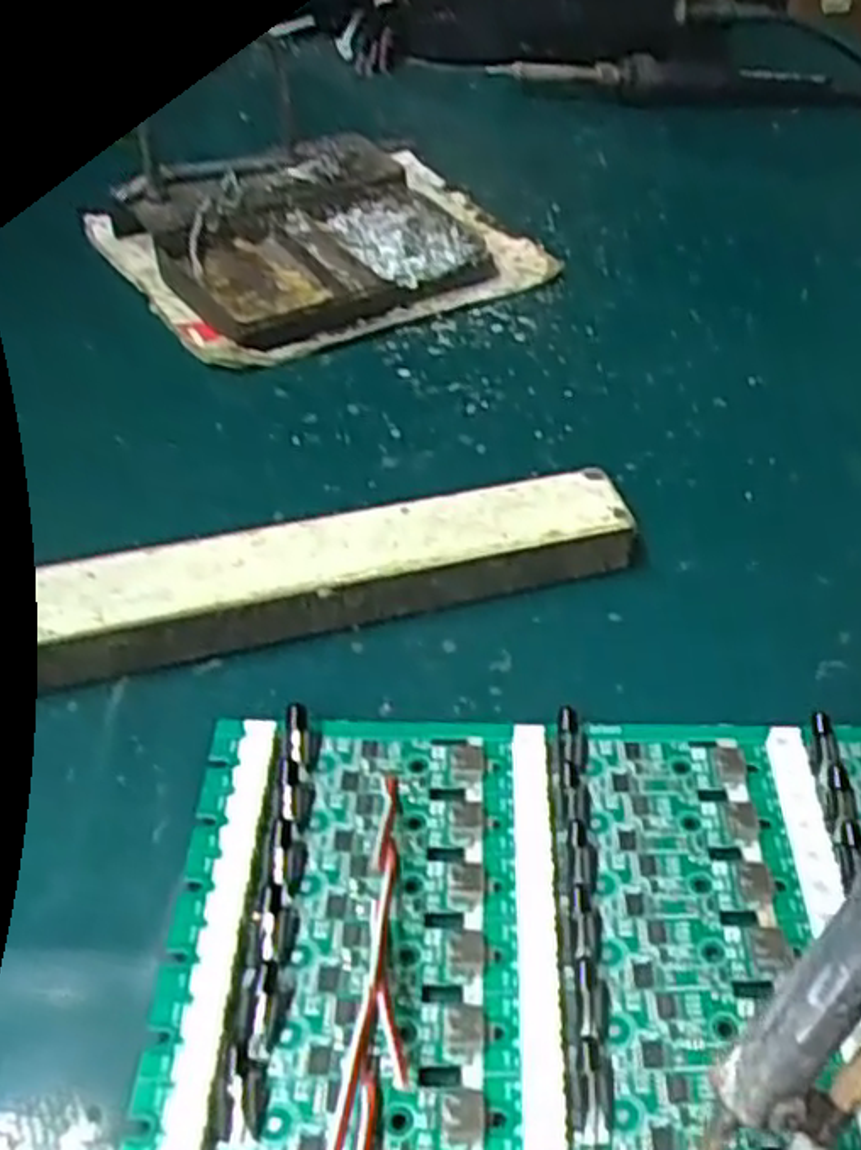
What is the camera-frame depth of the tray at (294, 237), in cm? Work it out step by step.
Edges: (84, 214), (559, 269)
Actual size parallel to the image plane ≈ 18.8 cm
Apparent size = √((559 − 84)² + (269 − 214)²) = 478 px
Focal length ≈ 1080 px
Distance = focal length × actual size / apparent size = 1080 × 18.8 / 478 = 42.5 cm
